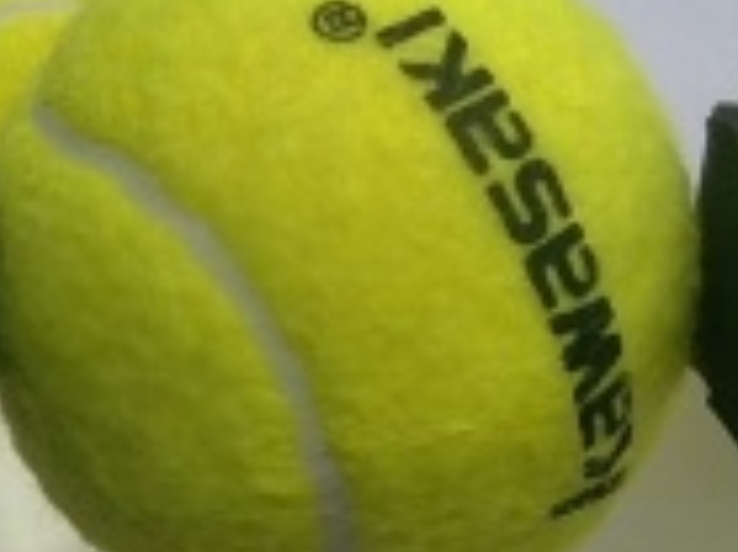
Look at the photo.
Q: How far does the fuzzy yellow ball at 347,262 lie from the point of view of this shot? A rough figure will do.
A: Approx. 8cm.
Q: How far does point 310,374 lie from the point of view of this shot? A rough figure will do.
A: Approx. 8cm.
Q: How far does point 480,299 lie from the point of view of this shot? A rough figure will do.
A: Approx. 8cm.
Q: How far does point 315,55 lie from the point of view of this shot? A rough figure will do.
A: Approx. 8cm.
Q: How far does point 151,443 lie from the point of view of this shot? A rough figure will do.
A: Approx. 8cm.
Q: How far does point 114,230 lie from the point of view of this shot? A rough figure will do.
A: Approx. 9cm.
